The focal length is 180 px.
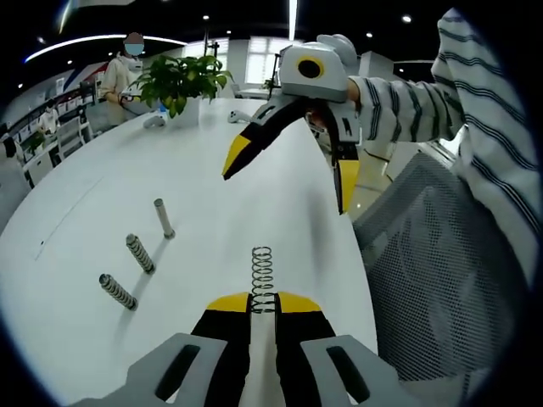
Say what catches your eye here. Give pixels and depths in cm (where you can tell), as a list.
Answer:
- potted plant (180, 83): 46.6 cm
- loose spring (261, 270)

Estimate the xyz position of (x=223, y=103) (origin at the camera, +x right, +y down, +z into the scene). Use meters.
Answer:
(-0.352, -0.877, 1.246)

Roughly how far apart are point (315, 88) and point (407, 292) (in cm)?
27.1

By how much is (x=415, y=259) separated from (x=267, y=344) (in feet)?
0.682

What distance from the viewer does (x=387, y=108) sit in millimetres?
193

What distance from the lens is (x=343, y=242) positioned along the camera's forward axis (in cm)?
24.1

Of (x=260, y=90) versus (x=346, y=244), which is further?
(x=260, y=90)

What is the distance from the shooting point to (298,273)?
0.650 feet

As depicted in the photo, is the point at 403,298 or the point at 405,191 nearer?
the point at 403,298

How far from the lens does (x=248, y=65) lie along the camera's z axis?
12.762ft

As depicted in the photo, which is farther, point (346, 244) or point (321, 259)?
point (346, 244)

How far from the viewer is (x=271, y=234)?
0.793ft

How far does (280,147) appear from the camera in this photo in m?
0.497

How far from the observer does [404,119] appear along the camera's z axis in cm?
20.0

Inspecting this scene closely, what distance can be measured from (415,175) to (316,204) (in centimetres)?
17.6

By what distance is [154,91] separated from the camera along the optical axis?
447 millimetres

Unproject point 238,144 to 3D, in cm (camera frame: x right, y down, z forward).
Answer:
(-2.9, -6.8, 17.6)

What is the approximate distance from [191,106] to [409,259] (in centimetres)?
79.1
